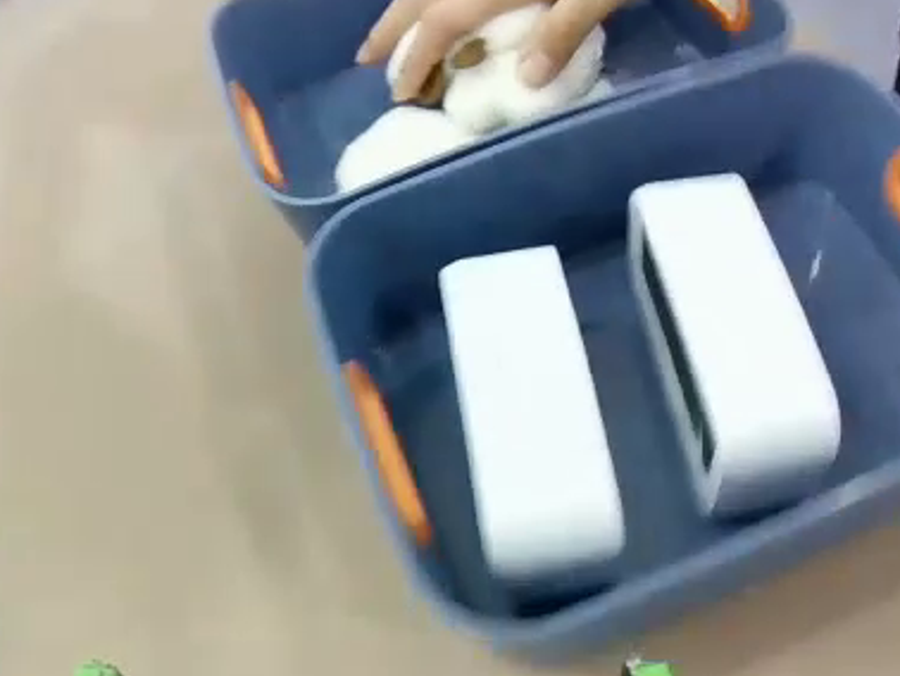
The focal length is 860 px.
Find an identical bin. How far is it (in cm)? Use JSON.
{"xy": [296, 22], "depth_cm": 47.1}
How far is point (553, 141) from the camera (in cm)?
34.2
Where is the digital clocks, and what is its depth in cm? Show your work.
Location: (529, 422)
Edge pixels: (463, 425), (599, 402)
Size in pixels = √((599 − 463)² + (425 − 402)²) = 138 px
True size ≈ 5.0 cm
Distance from the camera = focal length × true size ÷ size in pixels = 860 × 5.0 ÷ 138 = 31.2 cm
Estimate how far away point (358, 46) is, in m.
0.49
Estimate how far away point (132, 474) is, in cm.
44.8
